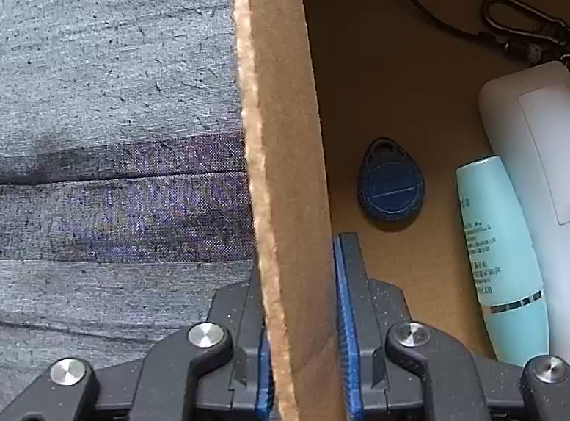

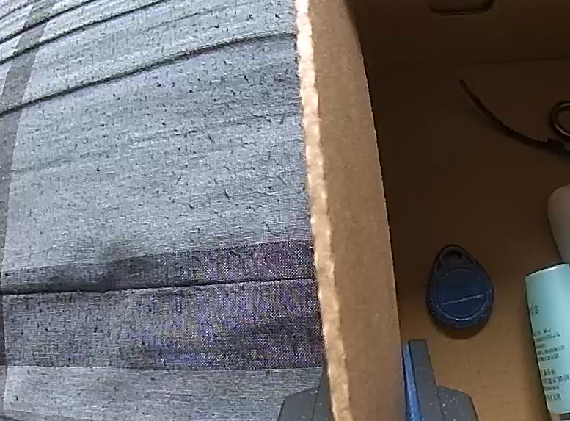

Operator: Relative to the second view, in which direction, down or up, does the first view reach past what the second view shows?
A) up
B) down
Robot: B
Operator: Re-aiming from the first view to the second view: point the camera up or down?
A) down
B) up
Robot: B
